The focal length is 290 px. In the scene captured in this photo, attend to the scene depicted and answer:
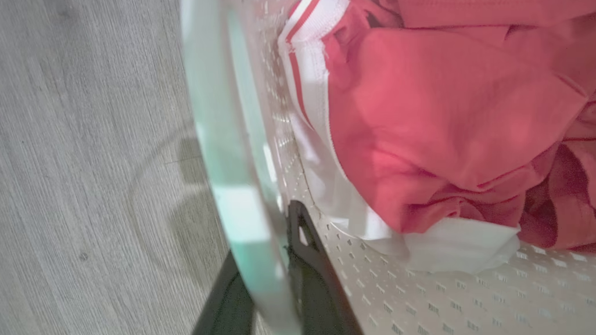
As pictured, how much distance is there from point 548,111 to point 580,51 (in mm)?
40

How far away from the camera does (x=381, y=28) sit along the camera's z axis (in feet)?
0.56

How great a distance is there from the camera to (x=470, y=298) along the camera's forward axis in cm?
17.8

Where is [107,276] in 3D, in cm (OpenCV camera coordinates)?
(-21.8, 12.5, 30.9)

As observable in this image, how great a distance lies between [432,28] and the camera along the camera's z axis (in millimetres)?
168

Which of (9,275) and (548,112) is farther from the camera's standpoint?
(9,275)

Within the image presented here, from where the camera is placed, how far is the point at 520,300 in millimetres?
175

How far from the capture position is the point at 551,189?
193 millimetres

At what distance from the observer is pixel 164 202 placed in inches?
11.64

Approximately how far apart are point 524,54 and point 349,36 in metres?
0.10

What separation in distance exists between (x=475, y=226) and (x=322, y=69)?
138mm

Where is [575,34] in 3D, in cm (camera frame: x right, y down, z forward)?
(16.0, -7.7, 16.3)

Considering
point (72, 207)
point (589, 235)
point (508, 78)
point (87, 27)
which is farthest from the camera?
point (72, 207)

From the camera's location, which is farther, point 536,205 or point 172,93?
point 172,93

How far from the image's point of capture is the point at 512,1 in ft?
0.51

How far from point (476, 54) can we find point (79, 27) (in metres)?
0.34

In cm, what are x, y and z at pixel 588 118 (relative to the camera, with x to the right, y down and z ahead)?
(18.4, -3.1, 17.9)

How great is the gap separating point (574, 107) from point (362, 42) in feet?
0.42

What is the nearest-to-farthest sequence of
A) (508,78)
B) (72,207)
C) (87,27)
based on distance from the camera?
1. (508,78)
2. (87,27)
3. (72,207)

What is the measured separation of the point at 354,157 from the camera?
6.71 inches

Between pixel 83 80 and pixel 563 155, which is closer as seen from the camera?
pixel 563 155

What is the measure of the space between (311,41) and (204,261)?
0.25 meters

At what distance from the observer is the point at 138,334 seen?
1.053 feet
